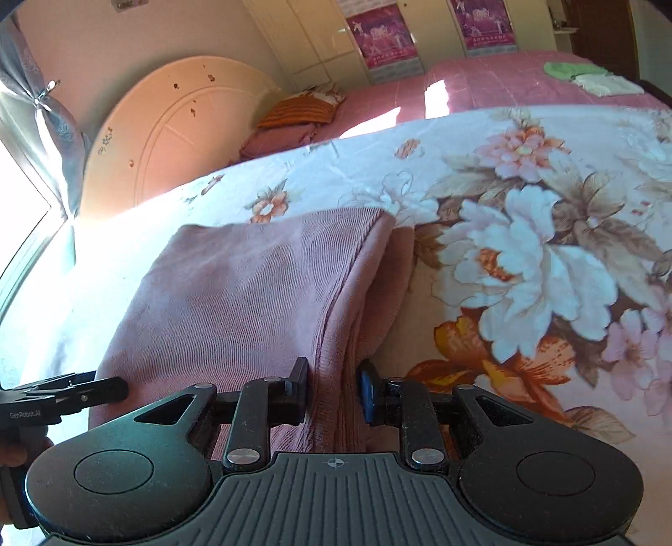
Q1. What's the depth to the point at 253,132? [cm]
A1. Roughly 154.6 cm.

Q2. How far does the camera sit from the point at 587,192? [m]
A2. Somewhere near 0.159 m.

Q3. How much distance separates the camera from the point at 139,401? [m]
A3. 0.160 m.

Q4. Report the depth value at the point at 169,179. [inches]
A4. 41.7 in from the camera.

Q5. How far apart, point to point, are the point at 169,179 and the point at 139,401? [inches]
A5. approx 45.8 in

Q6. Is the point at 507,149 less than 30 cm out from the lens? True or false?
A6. true

